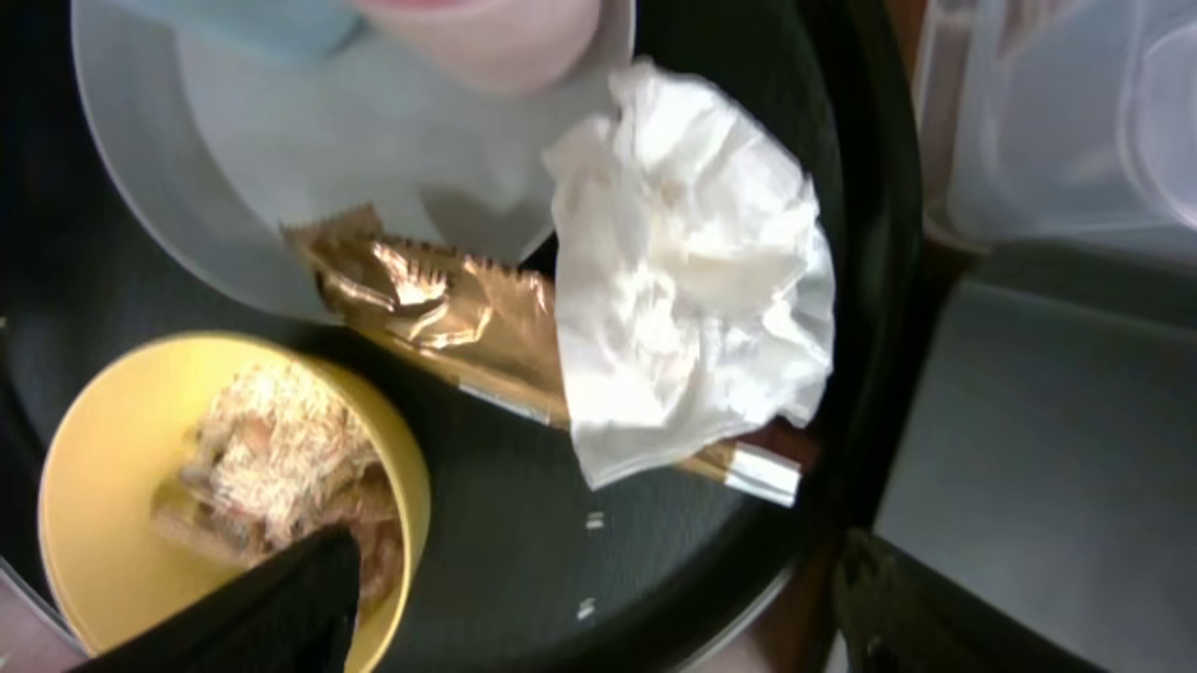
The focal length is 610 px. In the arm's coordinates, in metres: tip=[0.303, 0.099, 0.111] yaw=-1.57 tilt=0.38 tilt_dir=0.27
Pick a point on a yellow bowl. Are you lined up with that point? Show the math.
Yellow bowl: at (126, 578)
Where the gripper would land: (618, 459)
Error right in the image ≈ -0.163 m
Error up in the image ≈ -0.053 m
Image right, in the arm's axes = (cos(yaw), sin(yaw)) = (cos(-1.57), sin(-1.57)) = (0.001, -1.000)
Image up, in the arm's axes = (-sin(yaw), cos(yaw)) = (1.000, 0.001)
Move = error right · image right + error up · image up = -0.163 · (0.001, -1.000) + (-0.053) · (1.000, 0.001) = (-0.053, 0.163) m
New position = tip + move = (0.303, 0.099) + (-0.053, 0.163) = (0.250, 0.262) m
Distance to move = √((-0.053)² + 0.163²) = 0.171 m
Lined up (within 0.02 m)? 0.171 ≥ 0.02, so no
